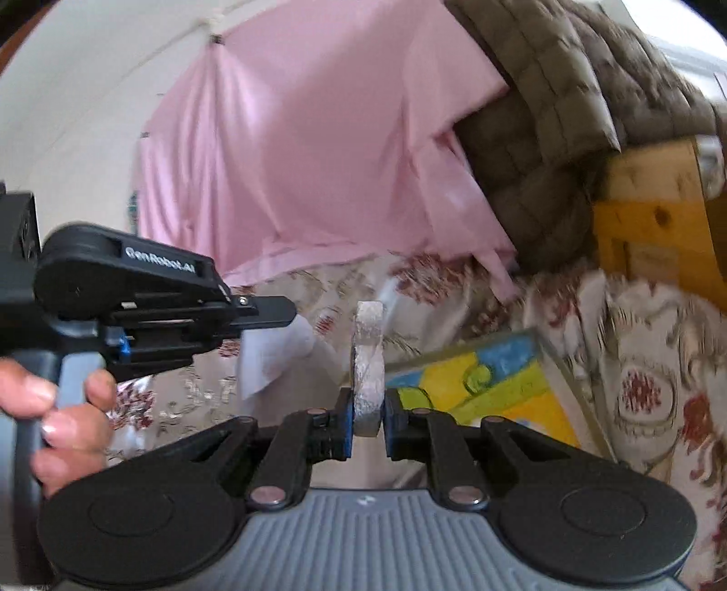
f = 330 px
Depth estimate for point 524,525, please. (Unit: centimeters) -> 4.4 centimeters.
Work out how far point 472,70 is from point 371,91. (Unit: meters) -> 0.420 meters.
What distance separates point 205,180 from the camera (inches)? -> 35.4 inches.
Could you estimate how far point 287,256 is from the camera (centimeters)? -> 69.8 centimeters.
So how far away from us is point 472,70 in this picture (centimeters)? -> 47.0 centimeters.
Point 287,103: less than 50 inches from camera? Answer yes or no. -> Yes.
